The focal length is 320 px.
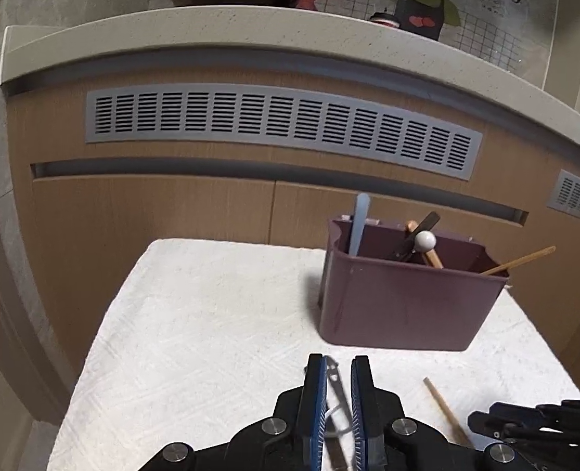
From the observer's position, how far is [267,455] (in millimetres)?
65

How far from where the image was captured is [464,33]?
77.3cm

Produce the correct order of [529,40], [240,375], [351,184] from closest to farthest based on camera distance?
[240,375]
[351,184]
[529,40]

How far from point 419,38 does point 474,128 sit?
16.2 cm

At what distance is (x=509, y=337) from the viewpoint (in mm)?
327

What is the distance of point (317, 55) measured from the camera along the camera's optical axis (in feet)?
1.18

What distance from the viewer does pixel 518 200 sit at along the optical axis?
1.456ft

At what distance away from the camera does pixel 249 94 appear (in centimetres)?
38.9

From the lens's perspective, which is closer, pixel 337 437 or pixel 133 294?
pixel 337 437

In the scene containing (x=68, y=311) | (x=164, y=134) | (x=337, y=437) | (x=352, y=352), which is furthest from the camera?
(x=68, y=311)

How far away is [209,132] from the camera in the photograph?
41.0 centimetres

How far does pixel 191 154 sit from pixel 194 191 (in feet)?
0.18

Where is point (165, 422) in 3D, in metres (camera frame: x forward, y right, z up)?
(0.204, -0.103, -0.139)

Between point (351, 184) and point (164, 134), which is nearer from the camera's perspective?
point (164, 134)

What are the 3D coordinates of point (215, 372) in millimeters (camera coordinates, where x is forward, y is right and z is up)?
(257, -68, -117)

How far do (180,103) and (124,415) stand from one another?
368 millimetres

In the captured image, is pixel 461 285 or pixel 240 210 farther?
pixel 240 210

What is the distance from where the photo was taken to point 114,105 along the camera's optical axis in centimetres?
38.4

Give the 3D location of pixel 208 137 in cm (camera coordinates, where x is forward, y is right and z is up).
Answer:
(41.3, -11.3, 13.4)

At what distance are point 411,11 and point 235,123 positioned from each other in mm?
779

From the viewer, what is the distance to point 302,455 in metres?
0.07

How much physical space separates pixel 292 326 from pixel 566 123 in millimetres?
527

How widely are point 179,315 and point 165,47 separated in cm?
33.1
